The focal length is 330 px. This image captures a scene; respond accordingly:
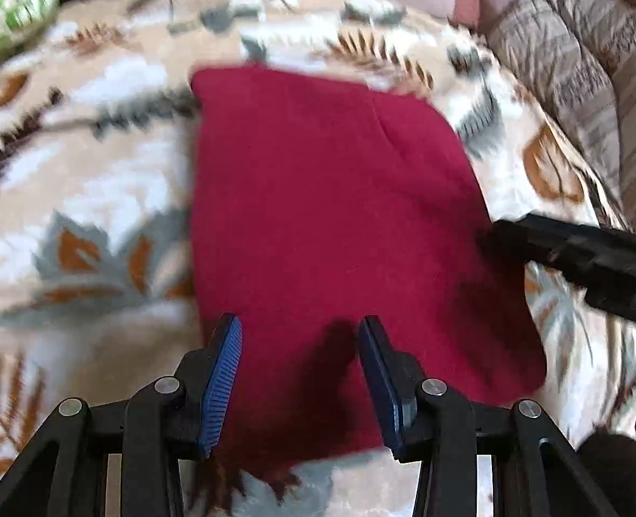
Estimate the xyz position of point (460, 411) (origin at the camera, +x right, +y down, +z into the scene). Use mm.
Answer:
(32, 35, 65)

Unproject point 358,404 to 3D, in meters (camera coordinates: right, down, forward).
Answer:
(0.016, 0.056, 0.119)

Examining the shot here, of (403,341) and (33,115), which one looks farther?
(33,115)

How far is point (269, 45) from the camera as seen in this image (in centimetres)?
32.9

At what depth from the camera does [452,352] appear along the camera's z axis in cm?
13.6

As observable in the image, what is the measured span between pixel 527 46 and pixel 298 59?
0.463m

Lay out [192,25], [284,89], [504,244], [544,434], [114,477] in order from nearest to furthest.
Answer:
[544,434], [114,477], [504,244], [284,89], [192,25]

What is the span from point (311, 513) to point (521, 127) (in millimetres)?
499

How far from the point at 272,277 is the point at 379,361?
6.0 centimetres

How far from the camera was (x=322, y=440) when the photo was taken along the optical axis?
4.44 inches

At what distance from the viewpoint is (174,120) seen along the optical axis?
25.0cm

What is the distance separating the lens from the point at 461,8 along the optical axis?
473 millimetres

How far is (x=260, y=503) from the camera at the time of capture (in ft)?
0.424

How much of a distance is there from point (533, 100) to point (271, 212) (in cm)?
54.1

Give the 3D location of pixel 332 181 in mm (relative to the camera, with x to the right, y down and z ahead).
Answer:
(7, -37, 157)

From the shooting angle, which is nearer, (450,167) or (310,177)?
(310,177)

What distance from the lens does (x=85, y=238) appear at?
181mm

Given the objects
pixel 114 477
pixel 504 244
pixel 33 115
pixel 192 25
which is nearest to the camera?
pixel 114 477

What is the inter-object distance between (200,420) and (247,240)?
0.085 metres

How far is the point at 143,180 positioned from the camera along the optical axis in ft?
0.702

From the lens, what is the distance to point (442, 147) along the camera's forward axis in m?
0.198

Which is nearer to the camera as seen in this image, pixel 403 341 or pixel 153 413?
pixel 153 413

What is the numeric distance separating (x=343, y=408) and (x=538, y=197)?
0.324 metres
